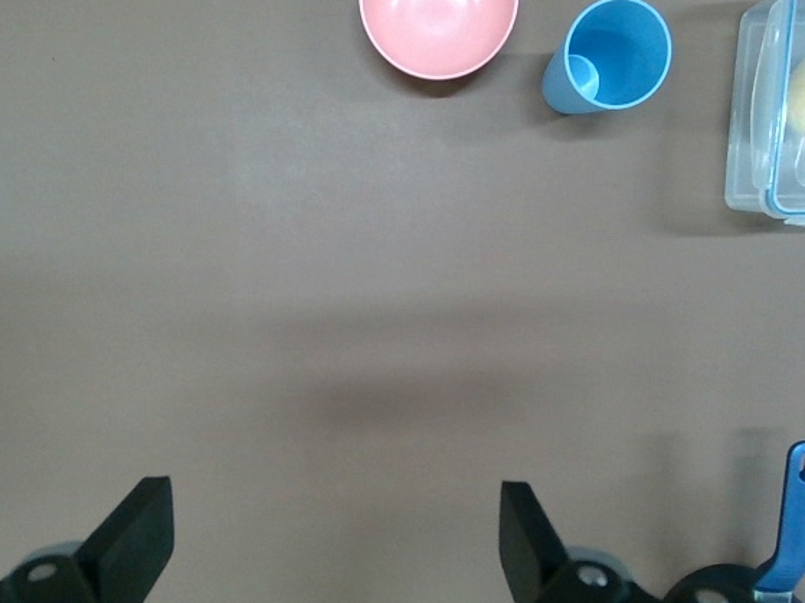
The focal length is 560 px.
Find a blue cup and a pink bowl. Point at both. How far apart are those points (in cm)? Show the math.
Blue cup: pixel (612, 61), depth ≈ 49.2 cm
Pink bowl: pixel (437, 0), depth ≈ 50.5 cm
Offset in the image plane ≈ 16.6 cm
Depth offset = 50.5 - 49.2 = 1.3 cm
Straight-line distance = √(offset in the image plane² + depth offset²) = √(16.6² + 1.3²) = 16.7 cm
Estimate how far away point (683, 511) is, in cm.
58.6
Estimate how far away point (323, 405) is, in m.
0.568
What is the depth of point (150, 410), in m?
0.568
